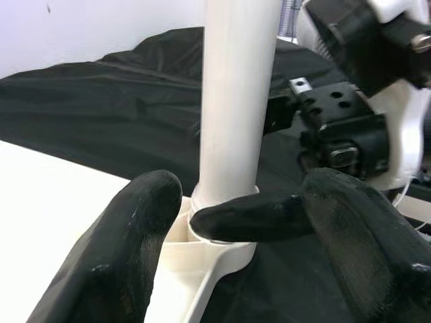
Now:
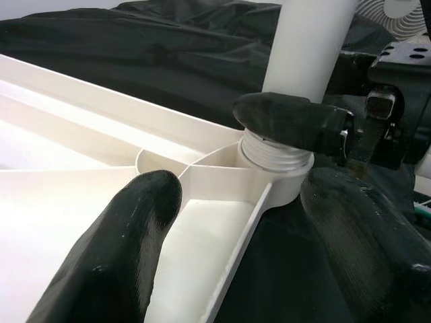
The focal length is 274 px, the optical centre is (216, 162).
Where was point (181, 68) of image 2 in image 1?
[160, 124]
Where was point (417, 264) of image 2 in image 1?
on the gripper
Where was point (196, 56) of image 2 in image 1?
[175, 109]
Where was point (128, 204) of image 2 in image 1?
on the gripper
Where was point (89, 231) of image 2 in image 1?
on the gripper
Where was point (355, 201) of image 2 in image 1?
on the gripper
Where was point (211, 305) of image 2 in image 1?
out of view
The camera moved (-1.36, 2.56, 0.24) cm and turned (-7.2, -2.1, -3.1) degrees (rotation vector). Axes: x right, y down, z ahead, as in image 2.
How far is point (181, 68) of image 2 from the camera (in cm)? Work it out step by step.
Same point in image 1: (160, 124)
Lens distortion: small
Without the rotation = (160, 124) rotated by (7.2, 2.1, 3.1) degrees = (172, 86)
Disparity in y = 86 - 68 = 18 px
Pixels from centre = 86 - 162 = -76 px
Depth = (focal length × move down - pixels from centre × move ahead) / disparity = (274 × 2.56 - (-76) × 0.24) / 18 = (701.44 - (-18.24)) / 18 = 719.68 / 18 = 40.0 cm
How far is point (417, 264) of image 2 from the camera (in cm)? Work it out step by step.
Same point in image 1: it moves with the camera, so can't triangulate
Depth by eye ≈ 5.4 cm
